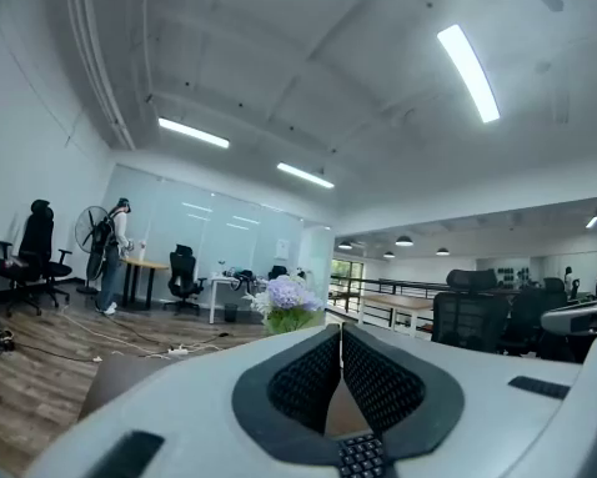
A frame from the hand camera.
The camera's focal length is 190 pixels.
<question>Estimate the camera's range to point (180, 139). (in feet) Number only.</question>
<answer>11.7</answer>
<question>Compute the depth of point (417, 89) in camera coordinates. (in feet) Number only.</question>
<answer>6.2</answer>
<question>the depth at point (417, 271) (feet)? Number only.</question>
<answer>18.1</answer>
